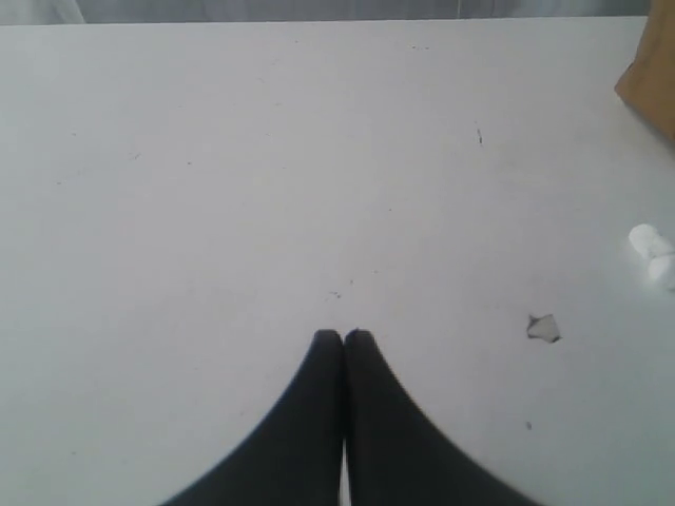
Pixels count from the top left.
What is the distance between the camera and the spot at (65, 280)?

About 39.3 cm.

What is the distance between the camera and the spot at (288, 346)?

About 34.3 cm.

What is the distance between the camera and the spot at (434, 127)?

About 51.5 cm.

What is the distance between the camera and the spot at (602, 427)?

About 29.6 cm.

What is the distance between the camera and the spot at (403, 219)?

About 42.3 cm.

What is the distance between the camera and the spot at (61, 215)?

About 44.6 cm.

